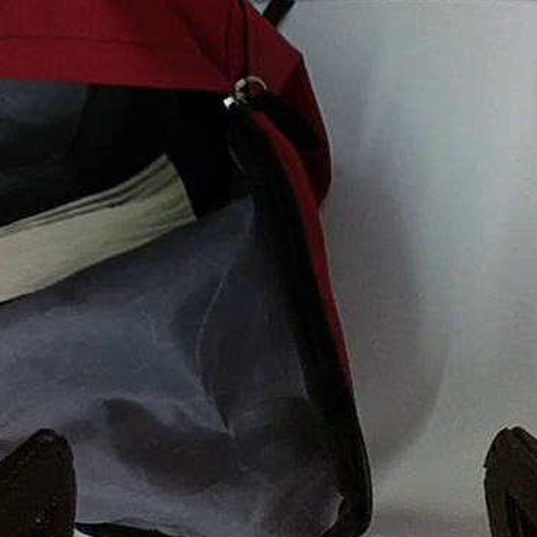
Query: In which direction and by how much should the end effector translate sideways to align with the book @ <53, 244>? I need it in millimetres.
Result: left by 92
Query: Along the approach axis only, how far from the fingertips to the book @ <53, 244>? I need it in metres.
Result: 0.093
